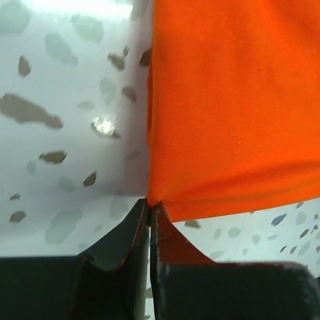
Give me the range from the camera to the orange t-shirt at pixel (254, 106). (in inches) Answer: 6.6
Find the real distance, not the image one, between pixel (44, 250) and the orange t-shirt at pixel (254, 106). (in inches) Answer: 6.3
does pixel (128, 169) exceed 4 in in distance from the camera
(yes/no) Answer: yes
